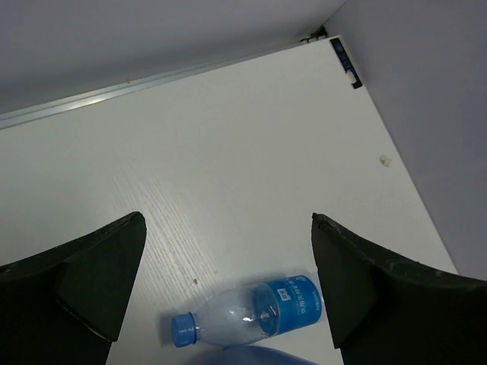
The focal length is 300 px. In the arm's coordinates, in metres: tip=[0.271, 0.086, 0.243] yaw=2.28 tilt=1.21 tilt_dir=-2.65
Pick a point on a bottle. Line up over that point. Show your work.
Bottle: at (247, 315)
Where the gripper would land: (135, 246)
Error right in the picture: about 0.140 m
Error up in the picture: about -0.082 m
Picture right, in the arm's axes = (cos(yaw), sin(yaw)) = (cos(2.28), sin(2.28)) = (-0.651, 0.759)
Picture up, in the arm's axes = (-sin(yaw), cos(yaw)) = (-0.759, -0.651)
Move = error right * picture right + error up * picture up = 0.140 * (-0.651, 0.759) + (-0.082) * (-0.759, -0.651) = (-0.029, 0.160) m
New position = tip + move = (0.271, 0.086) + (-0.029, 0.160) = (0.242, 0.246) m
Length of the move = sqrt((-0.029)^2 + 0.160^2) = 0.163 m
Lined up before moving (within 0.02 m)? 0.163 >= 0.02, so no
